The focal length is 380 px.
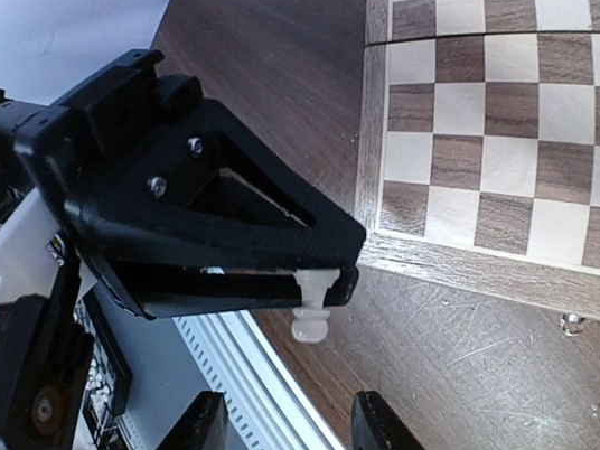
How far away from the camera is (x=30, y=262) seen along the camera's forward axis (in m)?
0.103

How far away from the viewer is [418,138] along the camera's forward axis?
0.693ft

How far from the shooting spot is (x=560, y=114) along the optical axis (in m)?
0.155

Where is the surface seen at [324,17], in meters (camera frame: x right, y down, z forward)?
(0.021, -0.170, 0.279)

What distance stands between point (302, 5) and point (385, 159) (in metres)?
0.172

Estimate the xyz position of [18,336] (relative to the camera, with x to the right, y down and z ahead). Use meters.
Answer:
(-0.075, 0.031, 0.080)

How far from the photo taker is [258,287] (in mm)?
123

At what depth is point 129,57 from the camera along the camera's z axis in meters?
0.120

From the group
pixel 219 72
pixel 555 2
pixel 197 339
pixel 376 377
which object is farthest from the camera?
pixel 197 339

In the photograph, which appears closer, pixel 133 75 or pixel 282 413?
pixel 133 75

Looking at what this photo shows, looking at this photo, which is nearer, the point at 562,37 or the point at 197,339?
the point at 562,37

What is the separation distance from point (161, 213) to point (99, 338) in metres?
0.632

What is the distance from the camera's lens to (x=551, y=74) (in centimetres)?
15.5

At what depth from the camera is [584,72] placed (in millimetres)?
143

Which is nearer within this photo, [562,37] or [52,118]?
[52,118]

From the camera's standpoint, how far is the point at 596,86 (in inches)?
5.51

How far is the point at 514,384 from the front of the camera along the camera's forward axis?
19.7cm

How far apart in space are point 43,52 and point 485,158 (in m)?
0.585

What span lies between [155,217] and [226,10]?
0.353m

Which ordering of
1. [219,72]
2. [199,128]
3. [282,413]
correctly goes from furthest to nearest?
[219,72]
[282,413]
[199,128]

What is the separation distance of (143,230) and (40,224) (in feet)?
0.148

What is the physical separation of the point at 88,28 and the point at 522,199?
0.577 m

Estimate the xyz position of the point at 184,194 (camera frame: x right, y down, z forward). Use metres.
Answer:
(-0.037, -0.010, 0.118)
